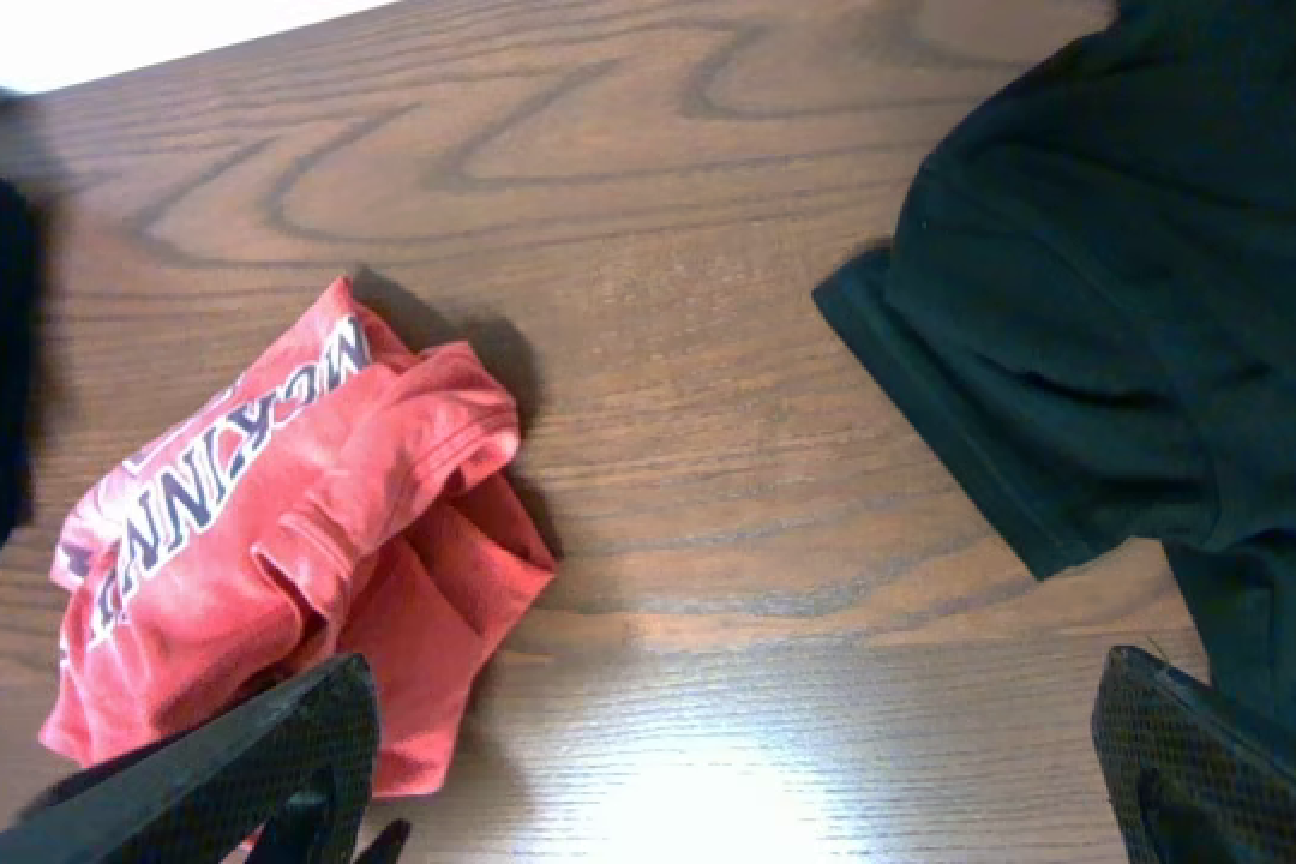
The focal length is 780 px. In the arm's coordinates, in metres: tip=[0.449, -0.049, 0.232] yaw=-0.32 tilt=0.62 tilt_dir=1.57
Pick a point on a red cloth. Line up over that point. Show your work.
Red cloth: at (308, 531)
Going straight down, the gripper lands at: (860, 600)
Error right in the image ≈ -0.196 m
Error up in the image ≈ 0.027 m
Image right, in the arm's axes = (cos(yaw), sin(yaw)) = (cos(-0.32), sin(-0.32)) = (0.949, -0.315)
Image up, in the arm's axes = (-sin(yaw), cos(yaw)) = (0.315, 0.949)
Move = error right × image right + error up × image up = -0.196 × (0.949, -0.315) + 0.027 × (0.315, 0.949) = (-0.177, 0.087) m
New position = tip + move = (0.449, -0.049) + (-0.177, 0.087) = (0.272, 0.038) m
Length of the move = √((-0.177)² + 0.087²) = 0.197 m
Lined up before the move (within 0.02 m)? 0.197 ≥ 0.02, so no
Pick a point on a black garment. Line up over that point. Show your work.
Black garment: at (1172, 320)
Going straight down, the gripper lands at: (860, 600)
Error right in the image ≈ 0.123 m
Error up in the image ≈ 0.108 m
Image right, in the arm's axes = (cos(yaw), sin(yaw)) = (cos(-0.32), sin(-0.32)) = (0.949, -0.315)
Image up, in the arm's axes = (-sin(yaw), cos(yaw)) = (0.315, 0.949)
Move = error right × image right + error up × image up = 0.123 × (0.949, -0.315) + 0.108 × (0.315, 0.949) = (0.151, 0.064) m
New position = tip + move = (0.449, -0.049) + (0.151, 0.064) = (0.600, 0.015) m
Length of the move = √(0.151² + 0.064²) = 0.164 m
Lined up before the move (within 0.02 m)? 0.164 ≥ 0.02, so no
